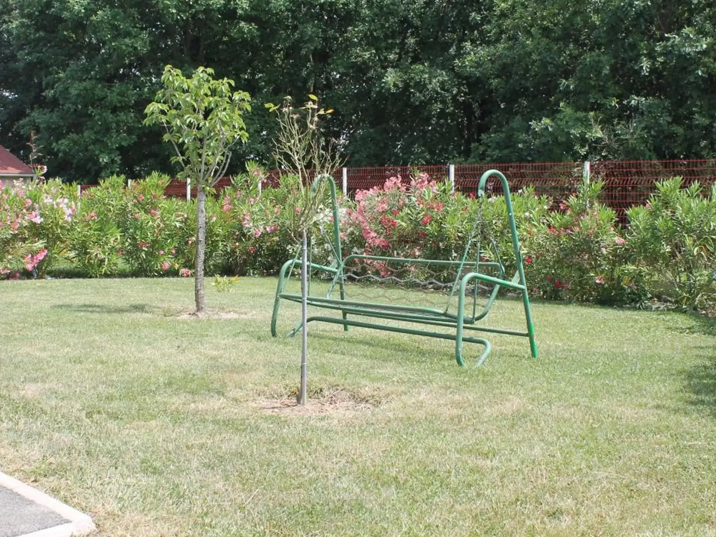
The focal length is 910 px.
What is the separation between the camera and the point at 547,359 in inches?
291

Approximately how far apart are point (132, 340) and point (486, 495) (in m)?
4.74

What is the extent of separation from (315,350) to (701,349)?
3276mm

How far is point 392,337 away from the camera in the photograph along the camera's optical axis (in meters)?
8.54

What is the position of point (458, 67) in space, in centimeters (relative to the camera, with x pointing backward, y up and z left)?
(-2487, 546, -270)

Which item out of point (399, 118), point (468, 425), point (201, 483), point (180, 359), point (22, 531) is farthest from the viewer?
point (399, 118)

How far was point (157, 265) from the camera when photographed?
15.5m

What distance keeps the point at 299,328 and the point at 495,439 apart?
3693 mm

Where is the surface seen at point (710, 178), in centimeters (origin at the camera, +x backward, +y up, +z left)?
(-1217, 117, -458)

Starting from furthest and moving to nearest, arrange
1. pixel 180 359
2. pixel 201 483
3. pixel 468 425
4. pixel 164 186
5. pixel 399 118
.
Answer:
pixel 399 118, pixel 164 186, pixel 180 359, pixel 468 425, pixel 201 483

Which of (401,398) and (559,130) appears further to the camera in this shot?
(559,130)

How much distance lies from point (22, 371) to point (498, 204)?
7.97 metres

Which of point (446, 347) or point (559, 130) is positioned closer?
point (446, 347)

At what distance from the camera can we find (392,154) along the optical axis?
28140 millimetres

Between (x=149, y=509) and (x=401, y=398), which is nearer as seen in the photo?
(x=149, y=509)

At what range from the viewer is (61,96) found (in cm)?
2930

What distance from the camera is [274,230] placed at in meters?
15.7

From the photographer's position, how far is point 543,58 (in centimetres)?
2201

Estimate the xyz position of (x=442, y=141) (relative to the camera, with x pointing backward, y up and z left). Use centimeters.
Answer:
(-2742, 380, -252)

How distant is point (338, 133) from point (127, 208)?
601 inches

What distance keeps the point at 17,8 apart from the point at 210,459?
34.7m

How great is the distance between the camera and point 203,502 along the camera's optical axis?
3.86m

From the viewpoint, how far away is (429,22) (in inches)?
1041
